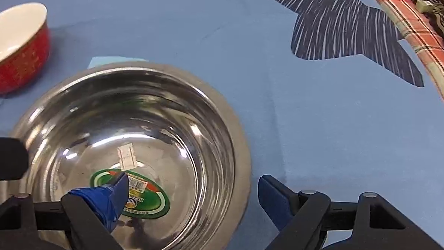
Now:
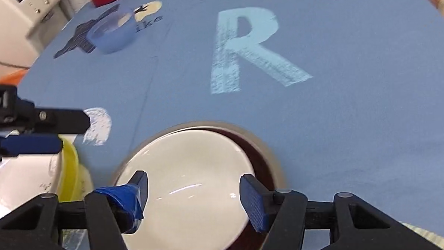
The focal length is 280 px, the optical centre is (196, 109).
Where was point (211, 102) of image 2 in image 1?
out of view
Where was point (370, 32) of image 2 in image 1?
[356, 173]
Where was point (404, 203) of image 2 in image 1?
out of view
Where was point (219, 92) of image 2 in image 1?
out of view
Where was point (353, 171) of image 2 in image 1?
out of view
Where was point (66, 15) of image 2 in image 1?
out of view
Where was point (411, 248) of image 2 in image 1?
on the gripper
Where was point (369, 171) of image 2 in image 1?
out of view
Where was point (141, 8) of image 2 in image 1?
hidden
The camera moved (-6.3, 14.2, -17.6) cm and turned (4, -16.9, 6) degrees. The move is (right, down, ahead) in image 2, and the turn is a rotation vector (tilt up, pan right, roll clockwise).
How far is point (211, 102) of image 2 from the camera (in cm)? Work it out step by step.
Same point in image 1: out of view, so can't triangulate
Depth by eye ≈ 31.8 cm
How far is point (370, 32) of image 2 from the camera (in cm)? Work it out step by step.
Same point in image 1: (356, 173)
Lens distortion: too large to triangulate
Depth by eye ≈ 30.5 cm
